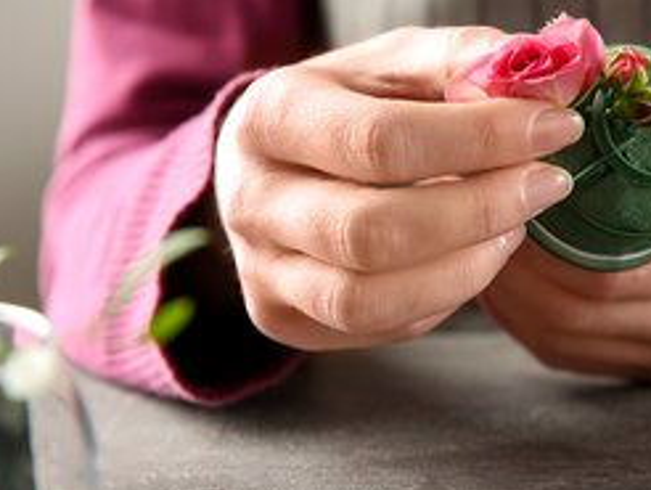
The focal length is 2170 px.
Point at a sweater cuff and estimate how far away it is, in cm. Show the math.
Location: (205, 329)
Edge pixels: (181, 125), (191, 401)
Size in the image = sqrt((191 - 181)^2 + (401 - 125)^2) = 276 px
True size ≈ 8.4 cm
Depth = focal length * true size / size in the image = 2170 * 8.4 / 276 = 66.0 cm
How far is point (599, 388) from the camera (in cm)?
67.6
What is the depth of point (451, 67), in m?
0.570
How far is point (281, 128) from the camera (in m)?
0.570
